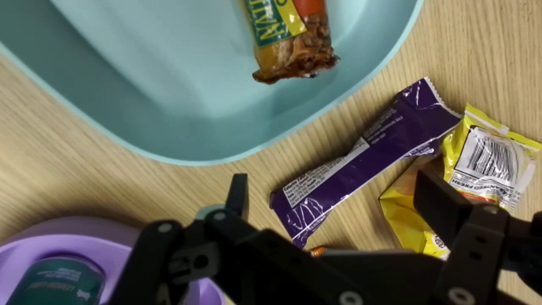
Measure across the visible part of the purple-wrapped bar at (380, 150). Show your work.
True size ≈ 13.8 cm
Opposite edges: (285, 226), (442, 102)
Size in the image = sqrt((442 - 285)^2 + (226 - 102)^2) = 200 px
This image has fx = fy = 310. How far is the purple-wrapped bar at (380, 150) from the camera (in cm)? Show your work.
Distance from the camera = focal length * true size / size in the image = 310 * 13.8 / 200 = 21.4 cm
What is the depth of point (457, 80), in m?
0.214
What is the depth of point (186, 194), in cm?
23.3
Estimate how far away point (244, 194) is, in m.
0.132
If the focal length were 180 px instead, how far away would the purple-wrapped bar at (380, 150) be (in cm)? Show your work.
Distance from the camera = focal length * true size / size in the image = 180 * 13.8 / 200 = 12.4 cm
